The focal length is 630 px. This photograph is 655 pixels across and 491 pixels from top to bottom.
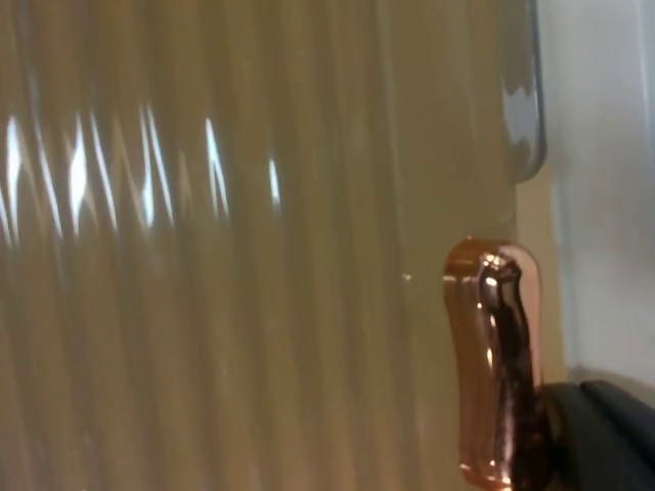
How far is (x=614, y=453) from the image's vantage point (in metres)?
0.09

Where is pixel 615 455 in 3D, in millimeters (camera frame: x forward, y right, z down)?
(90, 40, 28)

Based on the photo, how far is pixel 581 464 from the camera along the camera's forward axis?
89 mm

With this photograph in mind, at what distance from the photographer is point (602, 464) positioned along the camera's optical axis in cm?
8.7

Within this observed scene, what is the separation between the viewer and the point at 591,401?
0.11m

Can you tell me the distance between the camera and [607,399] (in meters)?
0.11

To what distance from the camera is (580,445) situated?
9.3cm

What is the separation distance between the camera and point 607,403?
0.11 meters

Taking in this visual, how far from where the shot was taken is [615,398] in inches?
4.38

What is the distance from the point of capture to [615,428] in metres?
0.10
